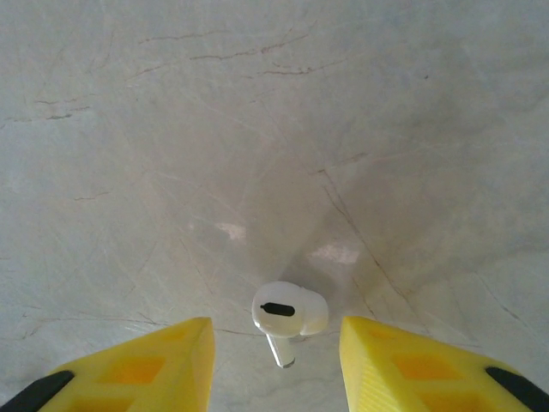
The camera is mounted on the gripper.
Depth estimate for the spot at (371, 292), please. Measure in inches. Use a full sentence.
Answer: The z-distance from the camera to the spot at (371, 292) is 3.7 in.
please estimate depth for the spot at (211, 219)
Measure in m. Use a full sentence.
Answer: From where the picture was taken, the spot at (211, 219) is about 0.101 m away.
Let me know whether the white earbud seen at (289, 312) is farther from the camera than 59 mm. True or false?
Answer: true
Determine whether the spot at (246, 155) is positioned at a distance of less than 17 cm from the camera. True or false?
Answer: true
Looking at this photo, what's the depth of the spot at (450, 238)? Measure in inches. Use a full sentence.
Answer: Looking through the camera, the spot at (450, 238) is about 3.2 in away.
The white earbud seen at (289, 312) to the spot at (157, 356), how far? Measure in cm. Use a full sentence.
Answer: The segment joining the white earbud seen at (289, 312) and the spot at (157, 356) has a length of 3.6 cm.
